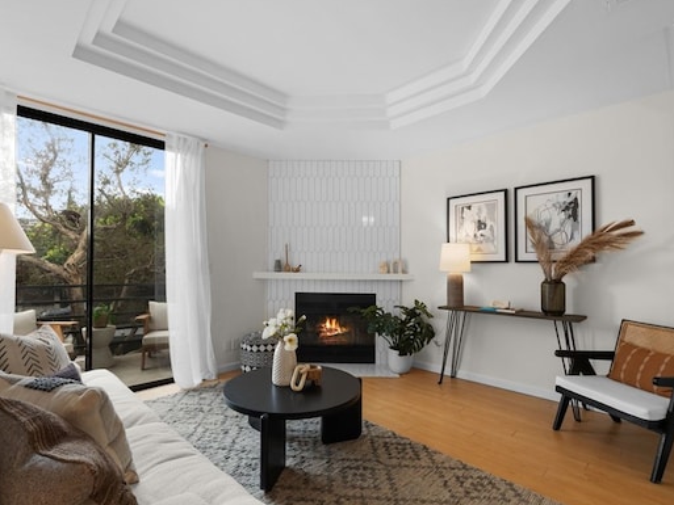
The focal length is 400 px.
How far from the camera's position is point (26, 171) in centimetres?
333

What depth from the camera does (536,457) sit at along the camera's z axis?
2557 mm

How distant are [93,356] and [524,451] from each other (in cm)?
371

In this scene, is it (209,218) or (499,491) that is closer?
(499,491)

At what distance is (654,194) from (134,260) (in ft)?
14.8

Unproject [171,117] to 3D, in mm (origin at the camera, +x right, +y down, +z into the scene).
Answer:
(-1502, -1223, 3577)

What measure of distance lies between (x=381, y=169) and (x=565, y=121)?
2032 mm

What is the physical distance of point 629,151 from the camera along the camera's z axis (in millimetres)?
3225

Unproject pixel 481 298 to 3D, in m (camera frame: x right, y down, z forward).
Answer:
(1.50, 0.48, 4.19)

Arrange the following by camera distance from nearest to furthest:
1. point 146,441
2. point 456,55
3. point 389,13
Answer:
1. point 146,441
2. point 389,13
3. point 456,55

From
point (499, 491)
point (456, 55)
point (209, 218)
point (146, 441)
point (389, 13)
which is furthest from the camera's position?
point (209, 218)

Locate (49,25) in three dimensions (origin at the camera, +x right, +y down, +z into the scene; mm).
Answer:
(-1622, -1279, 2214)

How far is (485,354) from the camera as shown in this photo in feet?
13.5

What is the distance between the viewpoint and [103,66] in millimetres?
2668

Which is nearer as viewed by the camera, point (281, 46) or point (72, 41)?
point (72, 41)

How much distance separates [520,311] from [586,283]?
563mm

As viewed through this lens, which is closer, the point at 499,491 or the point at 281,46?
the point at 499,491

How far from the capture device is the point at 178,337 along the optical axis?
3.93 m

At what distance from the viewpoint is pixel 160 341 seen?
404cm

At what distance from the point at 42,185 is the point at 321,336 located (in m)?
3.27

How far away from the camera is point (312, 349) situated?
4901 mm

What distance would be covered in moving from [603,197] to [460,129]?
4.51ft

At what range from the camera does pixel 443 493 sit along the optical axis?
83.3 inches
